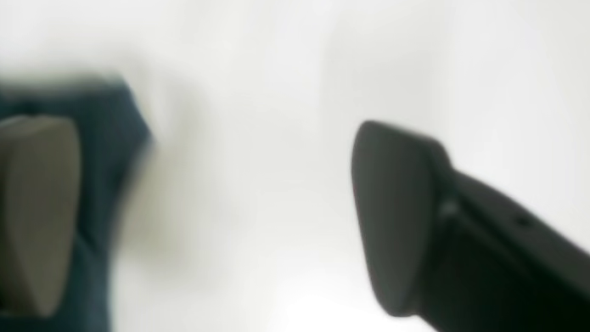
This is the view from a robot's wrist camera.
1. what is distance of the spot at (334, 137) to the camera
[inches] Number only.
8.0
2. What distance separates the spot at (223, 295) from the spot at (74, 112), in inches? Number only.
3.7
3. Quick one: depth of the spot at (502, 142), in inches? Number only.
8.9
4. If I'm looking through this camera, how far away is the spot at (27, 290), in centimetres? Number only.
7.6
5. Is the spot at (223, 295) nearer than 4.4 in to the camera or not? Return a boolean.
False
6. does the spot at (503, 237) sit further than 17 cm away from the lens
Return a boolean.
False
